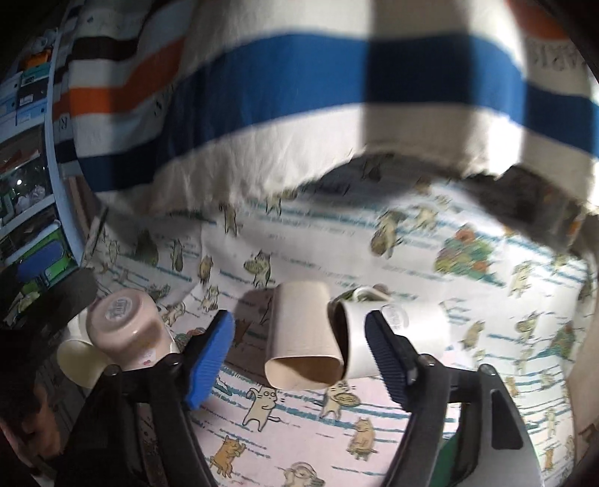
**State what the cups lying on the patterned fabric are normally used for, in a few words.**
Holding drinks

**What's the length of the vector from the cloth at pixel 373,239 to the beige cup at pixel 305,334? No need to be exact.**
I'd say 12 cm.

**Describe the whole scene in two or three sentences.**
Several pale cups lie on their sides on a white fabric printed with cartoon animals and blue-green lines. A cloth with blue, orange and dark stripes hangs across the top, and cluttered shelves stand at the left. Black gripper fingers with blue pads reach in from the bottom of the view.

**how much deeper in the frame is the spot at 118,180 than the spot at 485,272
No need to be exact.**
5 cm farther.

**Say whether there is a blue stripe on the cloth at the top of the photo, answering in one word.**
Yes

